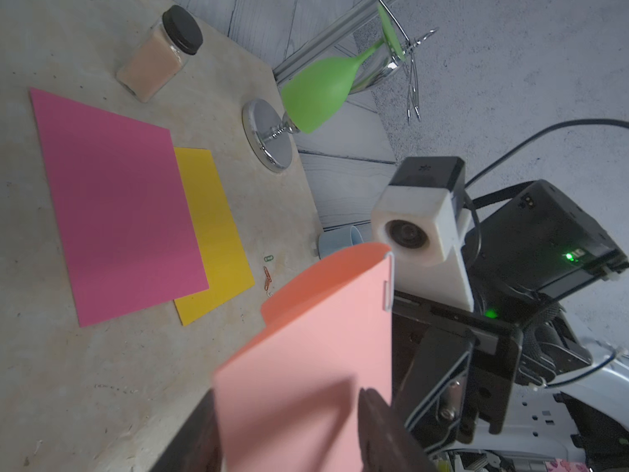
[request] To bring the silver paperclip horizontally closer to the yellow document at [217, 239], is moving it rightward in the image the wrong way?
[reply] Yes.
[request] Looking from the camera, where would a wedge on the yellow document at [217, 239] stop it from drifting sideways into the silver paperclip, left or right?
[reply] Right.
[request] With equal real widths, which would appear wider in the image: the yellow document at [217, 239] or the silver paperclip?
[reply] The silver paperclip.
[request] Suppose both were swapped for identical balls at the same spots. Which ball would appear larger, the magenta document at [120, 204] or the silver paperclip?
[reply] The silver paperclip.
